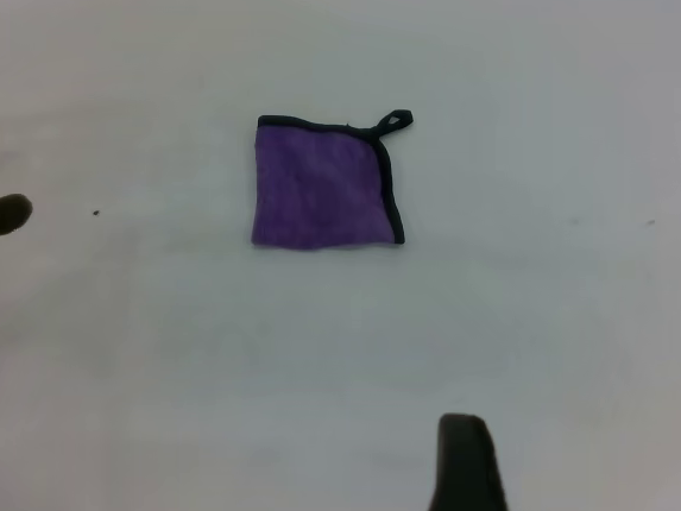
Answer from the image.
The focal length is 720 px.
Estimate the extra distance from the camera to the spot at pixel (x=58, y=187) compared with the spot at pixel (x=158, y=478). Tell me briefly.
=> By about 119 mm.
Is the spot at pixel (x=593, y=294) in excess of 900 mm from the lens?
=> no
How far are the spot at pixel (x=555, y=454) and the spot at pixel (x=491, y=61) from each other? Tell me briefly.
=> Around 358 mm.
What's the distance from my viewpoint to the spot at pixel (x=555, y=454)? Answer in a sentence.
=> The camera is 469 mm from the spot at pixel (x=555, y=454).
